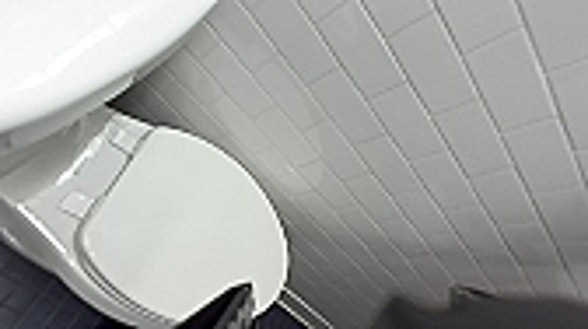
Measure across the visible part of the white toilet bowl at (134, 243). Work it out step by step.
Physical size ≈ 36.0 cm
Endpoints: (91, 303), (207, 145)
Size in the image = √((207 - 91)² + (303 - 145)²) = 196 px
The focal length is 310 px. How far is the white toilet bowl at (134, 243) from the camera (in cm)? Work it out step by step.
Depth = focal length × physical size / size in the image = 310 × 36.0 / 196 = 56.9 cm
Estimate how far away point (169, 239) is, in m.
0.595
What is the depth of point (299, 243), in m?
0.933
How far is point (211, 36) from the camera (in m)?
0.533
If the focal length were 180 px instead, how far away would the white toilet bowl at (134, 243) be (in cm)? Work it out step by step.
Depth = focal length × physical size / size in the image = 180 × 36.0 / 196 = 33.1 cm
